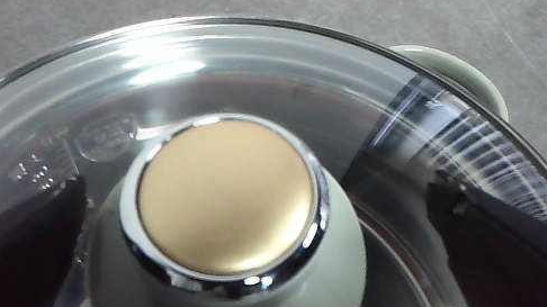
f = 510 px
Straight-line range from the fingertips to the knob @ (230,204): 1.0 in.
